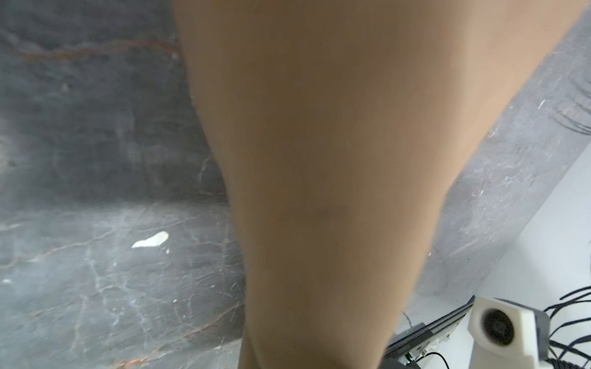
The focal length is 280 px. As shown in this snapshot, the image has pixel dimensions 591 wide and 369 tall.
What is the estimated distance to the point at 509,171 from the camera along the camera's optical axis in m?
0.293

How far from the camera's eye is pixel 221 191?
109 mm

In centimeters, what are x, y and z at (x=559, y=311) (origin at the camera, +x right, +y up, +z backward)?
(45.8, -20.5, -50.1)

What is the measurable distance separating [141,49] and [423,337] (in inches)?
21.01

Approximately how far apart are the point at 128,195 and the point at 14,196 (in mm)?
26

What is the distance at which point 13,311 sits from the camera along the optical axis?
3.65 inches

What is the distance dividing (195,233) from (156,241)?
1.4cm

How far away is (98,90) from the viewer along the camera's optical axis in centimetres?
7.1

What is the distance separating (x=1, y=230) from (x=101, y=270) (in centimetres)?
3.1

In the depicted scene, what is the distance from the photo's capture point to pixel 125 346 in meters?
0.129

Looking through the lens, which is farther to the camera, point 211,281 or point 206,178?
point 211,281

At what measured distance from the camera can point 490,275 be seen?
57.5 cm

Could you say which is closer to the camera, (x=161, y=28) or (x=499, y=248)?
(x=161, y=28)

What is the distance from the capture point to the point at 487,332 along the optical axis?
0.218 meters

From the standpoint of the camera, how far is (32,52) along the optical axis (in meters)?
0.061

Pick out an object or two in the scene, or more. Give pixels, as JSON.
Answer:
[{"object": "tan skirt", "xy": [335, 125]}]

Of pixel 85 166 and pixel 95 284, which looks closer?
pixel 85 166

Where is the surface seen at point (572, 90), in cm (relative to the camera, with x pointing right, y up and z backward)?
(27.3, 8.7, -26.8)
